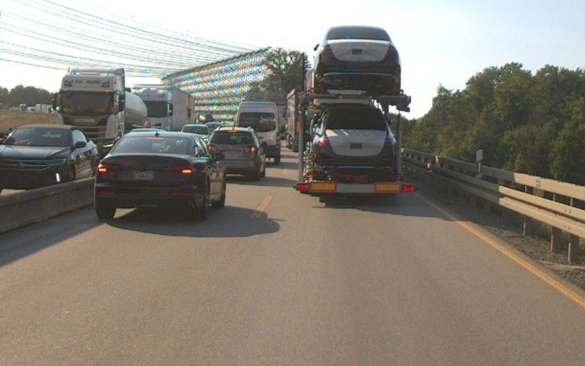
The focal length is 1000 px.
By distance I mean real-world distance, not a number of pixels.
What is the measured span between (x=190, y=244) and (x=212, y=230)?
175 cm

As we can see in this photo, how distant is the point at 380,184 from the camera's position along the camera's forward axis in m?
20.8

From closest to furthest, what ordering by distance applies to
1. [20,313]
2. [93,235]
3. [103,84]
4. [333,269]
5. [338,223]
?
1. [20,313]
2. [333,269]
3. [93,235]
4. [338,223]
5. [103,84]

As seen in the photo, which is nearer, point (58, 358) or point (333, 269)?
point (58, 358)

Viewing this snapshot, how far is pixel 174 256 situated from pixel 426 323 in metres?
4.98

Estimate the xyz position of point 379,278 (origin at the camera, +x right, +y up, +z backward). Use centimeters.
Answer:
(92, -96, -1058)

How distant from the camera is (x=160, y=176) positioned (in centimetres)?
1611

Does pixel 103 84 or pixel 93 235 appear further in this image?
pixel 103 84

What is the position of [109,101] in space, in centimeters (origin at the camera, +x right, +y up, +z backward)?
(-781, 333, -4343)

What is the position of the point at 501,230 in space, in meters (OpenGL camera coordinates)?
(3.42, -0.75, -16.26)

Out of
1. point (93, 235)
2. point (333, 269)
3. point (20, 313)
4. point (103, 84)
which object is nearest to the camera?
point (20, 313)

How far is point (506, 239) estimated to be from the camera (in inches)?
569

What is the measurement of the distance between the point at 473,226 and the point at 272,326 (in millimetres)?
9121

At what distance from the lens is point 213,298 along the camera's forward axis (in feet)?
30.5

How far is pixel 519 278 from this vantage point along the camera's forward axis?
34.8 ft

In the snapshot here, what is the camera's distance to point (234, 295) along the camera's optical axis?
944 cm

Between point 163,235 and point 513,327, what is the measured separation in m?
7.77

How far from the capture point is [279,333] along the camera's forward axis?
25.4 feet

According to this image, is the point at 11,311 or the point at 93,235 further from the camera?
the point at 93,235

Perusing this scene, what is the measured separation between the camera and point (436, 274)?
36.1 ft

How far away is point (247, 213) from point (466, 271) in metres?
7.97

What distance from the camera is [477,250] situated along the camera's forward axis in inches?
522

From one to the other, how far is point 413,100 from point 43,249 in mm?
10961
